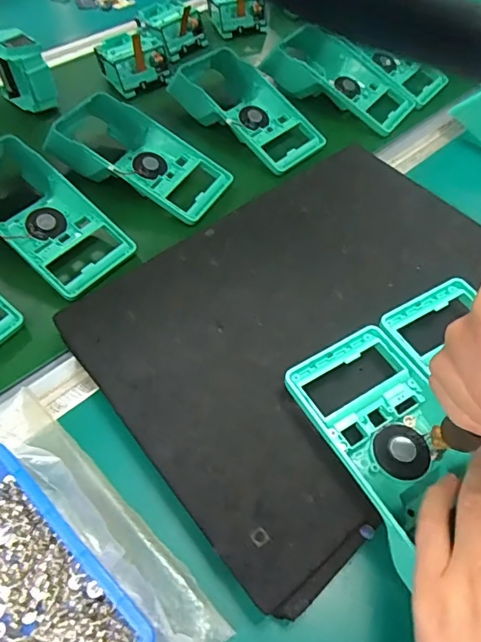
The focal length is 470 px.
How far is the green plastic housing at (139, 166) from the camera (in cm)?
47.4
